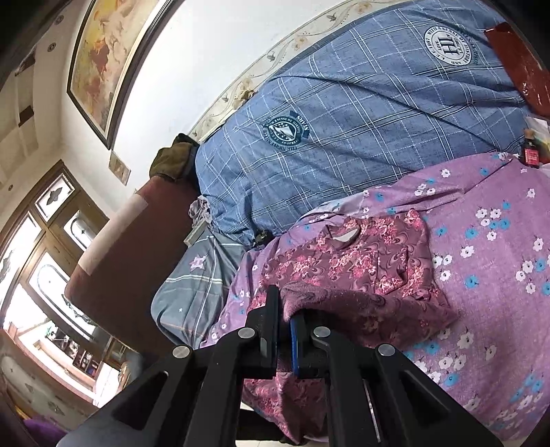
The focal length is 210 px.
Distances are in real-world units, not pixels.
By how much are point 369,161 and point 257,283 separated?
449mm

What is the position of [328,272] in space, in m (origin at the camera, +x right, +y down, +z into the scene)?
(0.106, 0.079, 0.440)

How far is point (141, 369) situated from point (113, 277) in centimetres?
57.1

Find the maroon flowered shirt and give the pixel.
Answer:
[364, 271]

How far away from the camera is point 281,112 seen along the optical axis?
0.534 meters

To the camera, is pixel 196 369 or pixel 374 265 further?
pixel 374 265

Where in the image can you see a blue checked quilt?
[361, 113]

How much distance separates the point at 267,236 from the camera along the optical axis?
2.503 ft

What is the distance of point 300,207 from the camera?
2.131 ft

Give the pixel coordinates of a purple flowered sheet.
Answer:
[488, 247]

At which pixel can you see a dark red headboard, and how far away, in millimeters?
(113, 271), 651 millimeters

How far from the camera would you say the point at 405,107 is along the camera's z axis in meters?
0.359

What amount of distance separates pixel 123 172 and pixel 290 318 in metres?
2.020

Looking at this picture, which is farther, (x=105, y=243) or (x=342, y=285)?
(x=105, y=243)

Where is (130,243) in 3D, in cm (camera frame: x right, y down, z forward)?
(-62.8, 3.2, 73.1)

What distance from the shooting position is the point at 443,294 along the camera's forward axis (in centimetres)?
24.2

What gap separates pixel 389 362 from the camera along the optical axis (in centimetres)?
5.8

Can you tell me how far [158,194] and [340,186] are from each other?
804 millimetres

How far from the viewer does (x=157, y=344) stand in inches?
28.00

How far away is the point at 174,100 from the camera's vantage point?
0.855 metres

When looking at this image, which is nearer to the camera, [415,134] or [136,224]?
[415,134]
